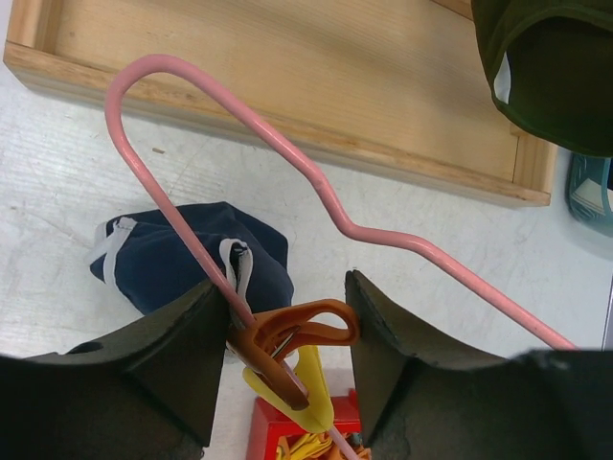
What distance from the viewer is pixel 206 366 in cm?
10.5

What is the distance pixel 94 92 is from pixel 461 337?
48.3 centimetres

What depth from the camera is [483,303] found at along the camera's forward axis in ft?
1.64

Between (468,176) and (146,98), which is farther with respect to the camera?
(468,176)

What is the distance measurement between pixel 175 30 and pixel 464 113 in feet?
1.14

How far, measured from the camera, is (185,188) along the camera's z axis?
35.2 centimetres

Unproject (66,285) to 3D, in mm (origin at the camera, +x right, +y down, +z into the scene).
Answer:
(-203, 43, 318)

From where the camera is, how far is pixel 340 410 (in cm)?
37.4

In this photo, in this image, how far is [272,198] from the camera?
38.5cm

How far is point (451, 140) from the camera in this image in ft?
1.53

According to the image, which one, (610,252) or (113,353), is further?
(610,252)

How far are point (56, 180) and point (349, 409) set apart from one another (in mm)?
344

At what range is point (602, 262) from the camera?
59.9cm

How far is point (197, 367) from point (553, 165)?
51.9cm

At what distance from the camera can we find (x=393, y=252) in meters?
0.44

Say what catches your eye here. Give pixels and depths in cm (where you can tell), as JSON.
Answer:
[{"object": "dark olive underwear", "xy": [556, 67], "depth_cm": 28.7}, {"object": "orange clip", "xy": [306, 325]}, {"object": "navy underwear", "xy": [165, 263]}, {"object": "yellow clip", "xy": [311, 383]}]

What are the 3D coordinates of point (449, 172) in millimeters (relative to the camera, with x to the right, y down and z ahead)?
(157, -67, 406)
